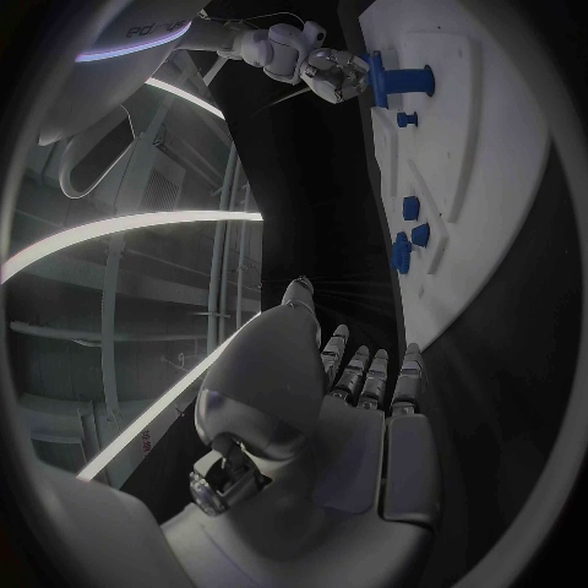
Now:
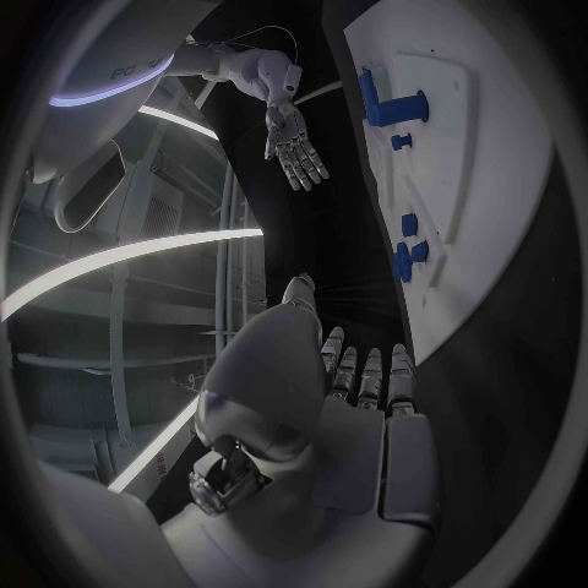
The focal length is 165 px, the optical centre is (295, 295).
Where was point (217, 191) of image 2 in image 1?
[219, 171]
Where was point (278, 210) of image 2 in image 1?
[279, 196]
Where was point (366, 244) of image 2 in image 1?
[365, 240]
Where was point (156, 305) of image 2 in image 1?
[150, 281]
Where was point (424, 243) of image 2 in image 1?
[425, 225]
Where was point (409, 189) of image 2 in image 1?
[413, 172]
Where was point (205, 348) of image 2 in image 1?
[196, 328]
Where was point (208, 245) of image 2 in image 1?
[207, 225]
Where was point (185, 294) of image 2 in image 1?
[180, 272]
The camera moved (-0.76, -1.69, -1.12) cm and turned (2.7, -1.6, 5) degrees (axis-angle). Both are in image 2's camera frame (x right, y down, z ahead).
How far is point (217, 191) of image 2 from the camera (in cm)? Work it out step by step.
Same point in image 1: (219, 171)
Lens distortion: too large to triangulate
Estimated depth: about 264.3 cm
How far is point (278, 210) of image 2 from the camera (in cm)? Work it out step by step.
Same point in image 1: (279, 196)
Lens distortion: too large to triangulate
Estimated depth: about 164.0 cm
